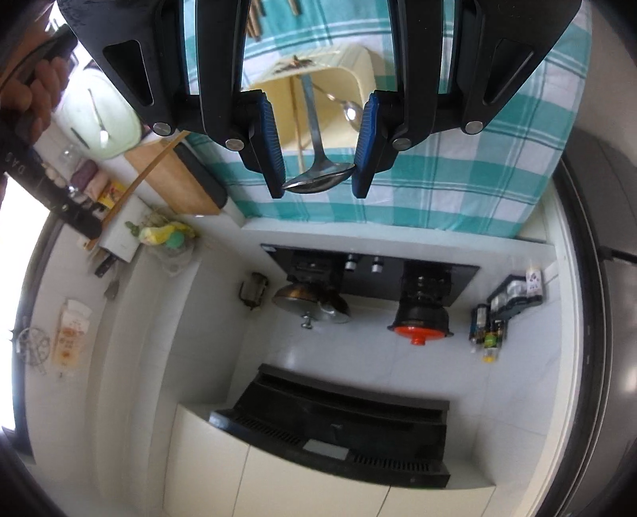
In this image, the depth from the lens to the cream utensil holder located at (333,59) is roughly 23.5 cm.
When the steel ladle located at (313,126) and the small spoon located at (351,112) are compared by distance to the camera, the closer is the steel ladle.
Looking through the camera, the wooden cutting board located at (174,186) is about 61.8 cm away.
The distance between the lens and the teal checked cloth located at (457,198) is 50.8 cm.
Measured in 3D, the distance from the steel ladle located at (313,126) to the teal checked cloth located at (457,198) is 52.0 cm.
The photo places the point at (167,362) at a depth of 75.6 cm.
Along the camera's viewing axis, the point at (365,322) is 114.5 cm out.
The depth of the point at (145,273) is 83.4 cm.
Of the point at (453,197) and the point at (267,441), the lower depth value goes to the point at (453,197).
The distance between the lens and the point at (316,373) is 108.4 cm.
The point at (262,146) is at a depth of 8.0 cm.
